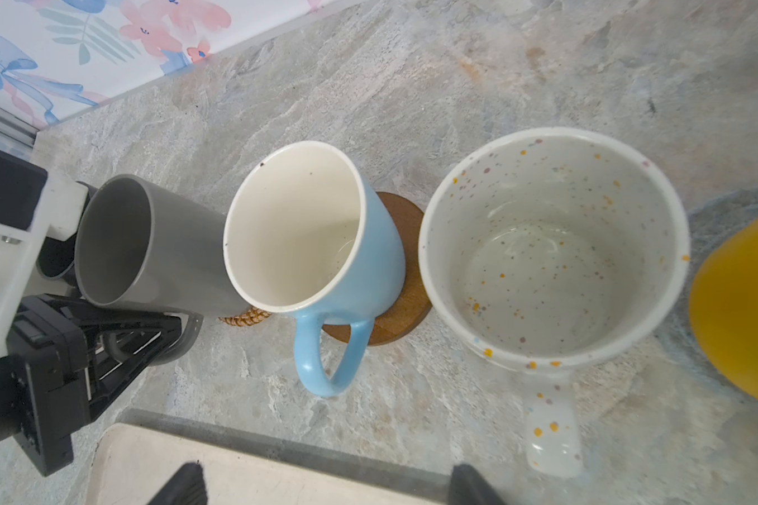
How far left or right should I steer the arm to line up with the light blue cup at pixel (281, 252)?
A. left by 2.4 centimetres B. right by 2.4 centimetres
A
sideways move needed to align with the dark wooden coaster at pixel (404, 315)?
A. right by 5.6 centimetres B. left by 5.6 centimetres
A
What's the z-distance of the light blue cup at pixel (281, 252) from the camera?
A. 10.8 centimetres B. 23.2 centimetres
B
Quick one: is the grey cup at pixel (151, 238) leftward of the tool tip?
A. No B. Yes
B
What is the remaining forward travel for the fingers to reach the grey cup at pixel (151, 238)?
A. 45.8 centimetres B. 25.2 centimetres C. 13.9 centimetres
C
